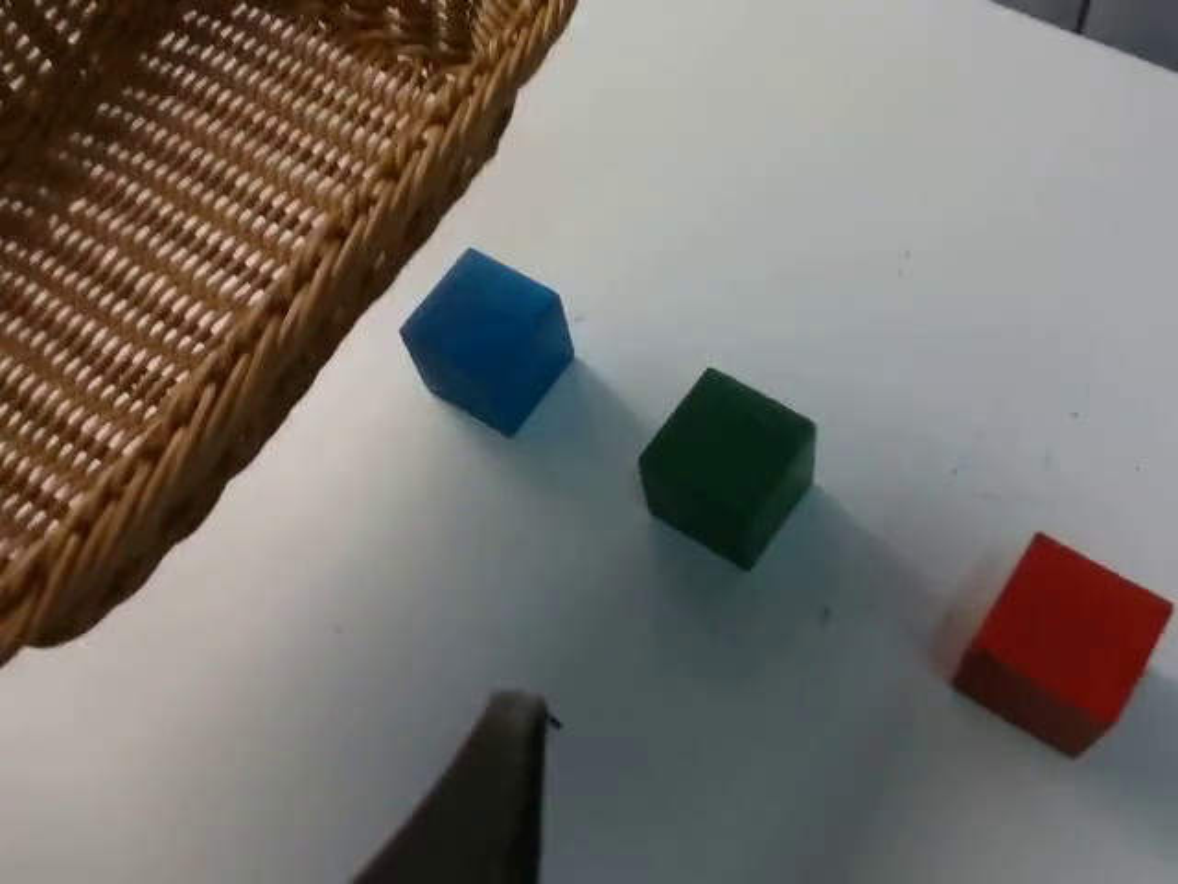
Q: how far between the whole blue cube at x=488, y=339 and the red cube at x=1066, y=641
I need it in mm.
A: 235 mm
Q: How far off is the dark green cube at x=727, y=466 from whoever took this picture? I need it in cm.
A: 40.3 cm
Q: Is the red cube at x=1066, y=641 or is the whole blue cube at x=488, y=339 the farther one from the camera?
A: The whole blue cube
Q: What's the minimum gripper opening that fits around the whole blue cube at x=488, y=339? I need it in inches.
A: 2.6 in
